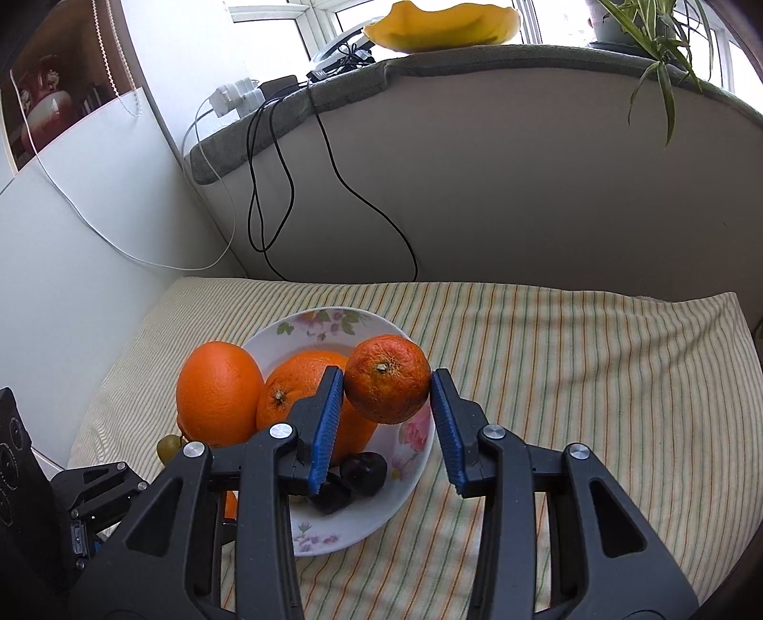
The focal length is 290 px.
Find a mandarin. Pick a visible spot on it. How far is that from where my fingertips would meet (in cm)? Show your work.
Where the fingertips would meet: pixel (386, 382), depth ≈ 12.9 cm
Mandarin: pixel (387, 378), depth ≈ 11.0 cm
Forward = object depth - fingertip depth = 11.0 - 12.9 = -1.9 cm
Right of the fingertips ≈ 0.1 cm
Down from the fingertips ≈ -0.7 cm
Distance = √(forward² + right² + down²) = √((-1.9)² + 0.1² + (-0.7)²) = 2.0 cm
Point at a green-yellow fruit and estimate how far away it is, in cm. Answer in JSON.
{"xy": [167, 448], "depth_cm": 17.3}
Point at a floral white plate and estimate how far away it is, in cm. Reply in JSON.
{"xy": [416, 471], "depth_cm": 12.4}
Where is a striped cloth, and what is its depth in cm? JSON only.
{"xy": [595, 381], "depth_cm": 14.9}
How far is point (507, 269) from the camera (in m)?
0.38
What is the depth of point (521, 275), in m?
0.38
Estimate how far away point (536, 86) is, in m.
0.20
